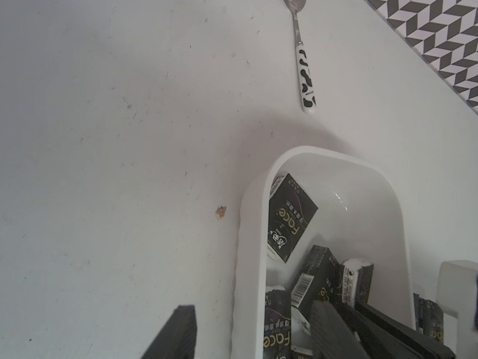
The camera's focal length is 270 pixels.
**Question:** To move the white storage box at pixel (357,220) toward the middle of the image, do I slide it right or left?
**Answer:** Left.

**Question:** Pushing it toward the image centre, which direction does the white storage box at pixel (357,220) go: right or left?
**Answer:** Left.

